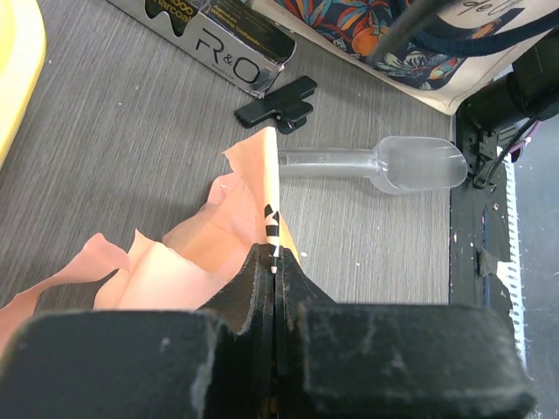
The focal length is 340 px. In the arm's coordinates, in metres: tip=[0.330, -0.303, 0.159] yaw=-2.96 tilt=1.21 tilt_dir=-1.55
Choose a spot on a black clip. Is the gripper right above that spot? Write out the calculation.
Black clip: at (284, 105)
Spot straight below the gripper: (204, 282)
Error right in the picture ≈ 0.063 m
Error up in the picture ≈ 0.172 m
Picture right, in the arm's axes = (cos(yaw), sin(yaw)) = (cos(-2.96), sin(-2.96)) = (-0.984, -0.181)
Picture up, in the arm's axes = (-sin(yaw), cos(yaw)) = (0.181, -0.984)
Move = error right * picture right + error up * picture up = 0.063 * (-0.984, -0.181) + 0.172 * (0.181, -0.984) = (-0.031, -0.181) m
New position = tip + move = (0.330, -0.303) + (-0.031, -0.181) = (0.299, -0.484) m
Distance to move = sqrt((-0.031)^2 + (-0.181)^2) = 0.184 m
Lined up (within 0.02 m)? 0.184 >= 0.02, so no
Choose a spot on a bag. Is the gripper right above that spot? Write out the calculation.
Bag: at (441, 67)
Spot straight below the gripper: (204, 282)
Error right in the picture ≈ 0.232 m
Error up in the picture ≈ 0.237 m
Picture right, in the arm's axes = (cos(yaw), sin(yaw)) = (cos(-2.96), sin(-2.96)) = (-0.984, -0.181)
Picture up, in the arm's axes = (-sin(yaw), cos(yaw)) = (0.181, -0.984)
Move = error right * picture right + error up * picture up = 0.232 * (-0.984, -0.181) + 0.237 * (0.181, -0.984) = (-0.185, -0.275) m
New position = tip + move = (0.330, -0.303) + (-0.185, -0.275) = (0.145, -0.578) m
Distance to move = sqrt((-0.185)^2 + (-0.275)^2) = 0.331 m
Lined up (within 0.02 m)? 0.331 >= 0.02, so no
